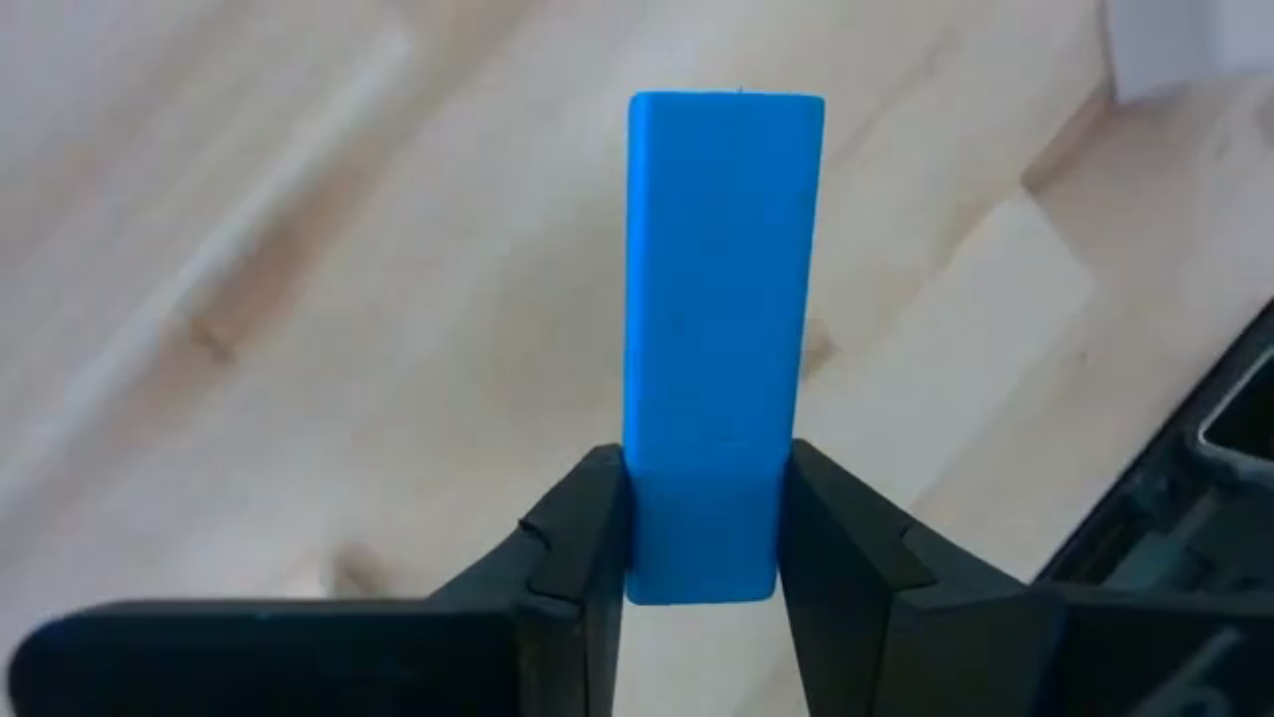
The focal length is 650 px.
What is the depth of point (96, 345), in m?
0.138
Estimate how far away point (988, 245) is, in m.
0.179
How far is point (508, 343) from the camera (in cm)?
15.6
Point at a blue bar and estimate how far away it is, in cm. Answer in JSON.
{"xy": [723, 146], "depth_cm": 8.4}
